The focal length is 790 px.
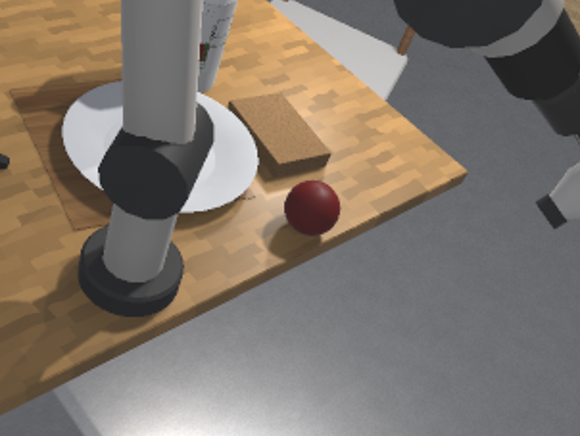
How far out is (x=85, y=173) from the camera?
98.3cm

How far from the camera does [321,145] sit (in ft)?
3.804

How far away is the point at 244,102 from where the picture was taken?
3.861ft

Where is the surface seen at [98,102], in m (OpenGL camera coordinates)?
(-0.268, 0.161, -1.096)

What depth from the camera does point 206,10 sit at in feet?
3.614

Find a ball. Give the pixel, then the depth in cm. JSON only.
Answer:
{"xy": [312, 208], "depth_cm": 100.7}

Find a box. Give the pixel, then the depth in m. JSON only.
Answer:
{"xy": [279, 135], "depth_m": 1.146}

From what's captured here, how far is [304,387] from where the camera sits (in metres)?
1.987

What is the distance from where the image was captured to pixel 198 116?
0.788 metres

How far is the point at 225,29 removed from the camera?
114.5cm

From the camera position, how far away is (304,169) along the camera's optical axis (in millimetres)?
1147
